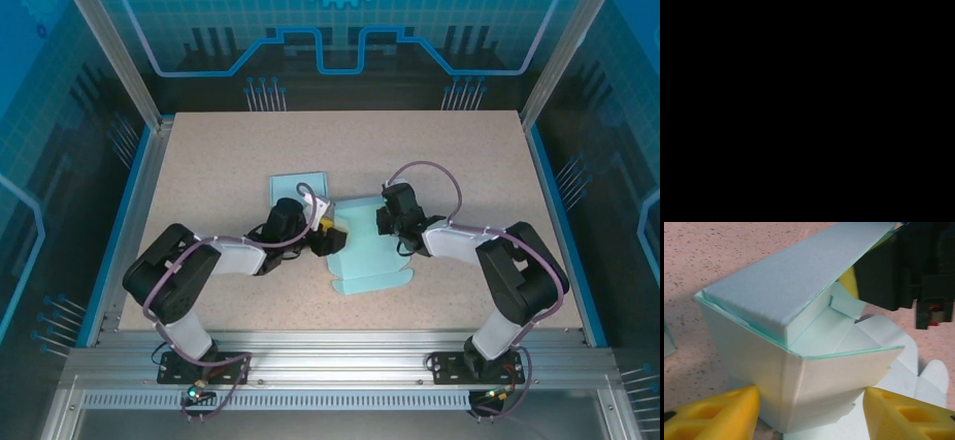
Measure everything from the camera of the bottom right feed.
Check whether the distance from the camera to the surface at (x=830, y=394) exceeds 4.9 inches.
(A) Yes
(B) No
(B) No
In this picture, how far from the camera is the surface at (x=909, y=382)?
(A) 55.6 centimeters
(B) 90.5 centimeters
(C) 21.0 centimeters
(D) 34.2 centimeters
(C) 21.0 centimeters
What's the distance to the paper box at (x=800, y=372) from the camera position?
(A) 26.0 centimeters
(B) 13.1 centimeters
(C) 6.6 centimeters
(C) 6.6 centimeters
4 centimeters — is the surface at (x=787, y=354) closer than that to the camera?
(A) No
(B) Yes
(A) No
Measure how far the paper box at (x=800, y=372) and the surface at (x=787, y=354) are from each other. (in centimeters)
0.9 centimeters
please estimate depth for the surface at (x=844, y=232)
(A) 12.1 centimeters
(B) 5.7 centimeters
(A) 12.1 centimeters
